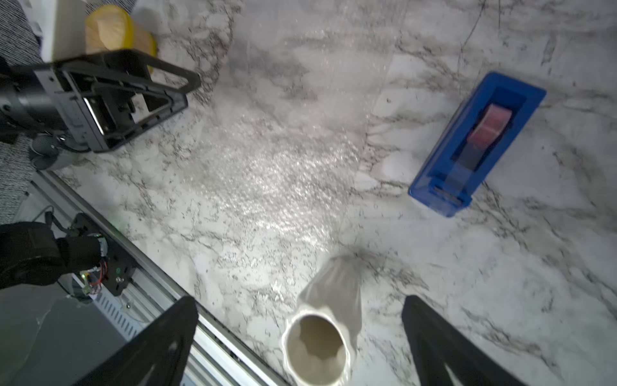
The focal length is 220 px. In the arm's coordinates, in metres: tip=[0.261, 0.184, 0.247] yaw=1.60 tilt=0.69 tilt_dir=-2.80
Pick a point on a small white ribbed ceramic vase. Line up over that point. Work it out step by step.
Small white ribbed ceramic vase: at (326, 314)
Spot straight below the gripper: (341, 257)
Error right in the image ≈ 0.000 m
Error up in the image ≈ -0.024 m
Image right, in the arm's axes = (cos(yaw), sin(yaw)) = (cos(1.60), sin(1.60)) = (-0.029, 1.000)
Image up, in the arm's axes = (-sin(yaw), cos(yaw)) = (-1.000, -0.029)
Move = error right · image right + error up · image up = 0.000 · (-0.029, 1.000) + (-0.024) · (-1.000, -0.029) = (0.024, 0.001) m
Goal = tip + move = (0.261, 0.184) + (0.024, 0.001) = (0.285, 0.185) m
Distance to move = √(0.024² + 0.001²) = 0.024 m
Already lined up (within 0.02 m)? 0.024 ≥ 0.02, so no
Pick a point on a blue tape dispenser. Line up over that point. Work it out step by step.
Blue tape dispenser: at (489, 119)
Spot straight below the gripper: (341, 257)
Error right in the image ≈ 0.167 m
Error up in the image ≈ 0.145 m
Image right, in the arm's axes = (cos(yaw), sin(yaw)) = (cos(1.60), sin(1.60)) = (-0.029, 1.000)
Image up, in the arm's axes = (-sin(yaw), cos(yaw)) = (-1.000, -0.029)
Move = error right · image right + error up · image up = 0.167 · (-0.029, 1.000) + 0.145 · (-1.000, -0.029) = (-0.150, 0.163) m
Goal = tip + move = (0.261, 0.184) + (-0.150, 0.163) = (0.111, 0.347) m
Distance to move = √((-0.150)² + 0.163²) = 0.222 m
Already lined up (within 0.02 m)? 0.222 ≥ 0.02, so no
